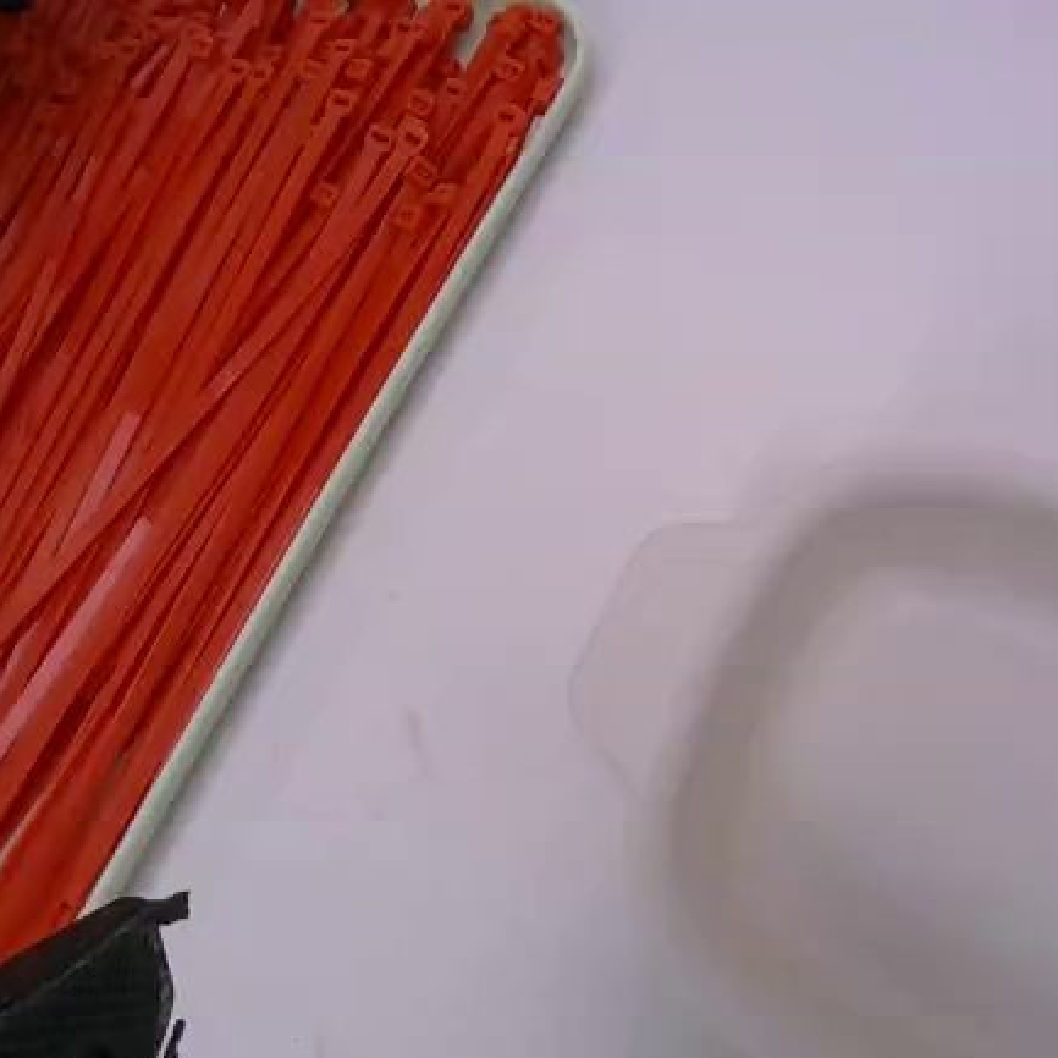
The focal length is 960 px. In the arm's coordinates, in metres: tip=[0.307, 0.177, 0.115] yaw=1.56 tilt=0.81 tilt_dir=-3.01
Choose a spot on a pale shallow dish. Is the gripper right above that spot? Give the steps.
Pale shallow dish: at (907, 709)
Going straight down, the gripper lands at: (715, 947)
Error right in the image ≈ 0.048 m
Error up in the image ≈ 0.057 m
Image right, in the arm's axes = (cos(yaw), sin(yaw)) = (cos(1.56), sin(1.56)) = (0.011, 1.000)
Image up, in the arm's axes = (-sin(yaw), cos(yaw)) = (-1.000, 0.011)
Move = error right × image right + error up × image up = 0.048 × (0.011, 1.000) + 0.057 × (-1.000, 0.011) = (-0.056, 0.049) m
Goal = tip + move = (0.307, 0.177) + (-0.056, 0.049) = (0.251, 0.226) m
Distance to move = √((-0.056)² + 0.049²) = 0.074 m
Lined up (within 0.02 m)? 0.074 ≥ 0.02, so no
